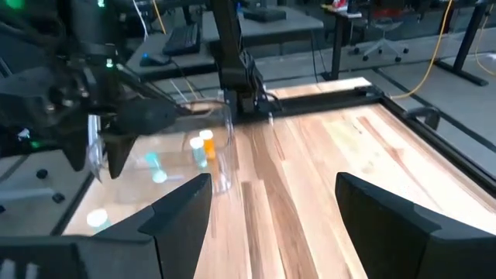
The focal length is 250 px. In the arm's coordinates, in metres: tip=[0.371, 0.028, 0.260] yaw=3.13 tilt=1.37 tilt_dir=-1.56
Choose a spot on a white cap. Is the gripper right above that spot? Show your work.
White cap: pixel (197, 140)
Spot straight below the gripper: below the image
Gap right in the image ≈ -0.146 m
Gap up in the image ≈ 0.355 m
Image right, in the arm's axes = (cos(yaw), sin(yaw)) = (cos(3.13), sin(3.13)) = (-1.000, 0.012)
Image up, in the arm's axes = (-sin(yaw), cos(yaw)) = (-0.012, -1.000)
Move = gap right · image right + gap up · image up = -0.146 · (-1.000, 0.012) + 0.355 · (-0.012, -1.000) = (0.142, -0.357) m
New position = tip + move = (0.371, 0.028) + (0.142, -0.357) = (0.513, -0.329) m
Distance to move = √(0.142² + (-0.357)²) = 0.384 m
Lined up (within 0.02 m)? 0.384 ≥ 0.02, so no
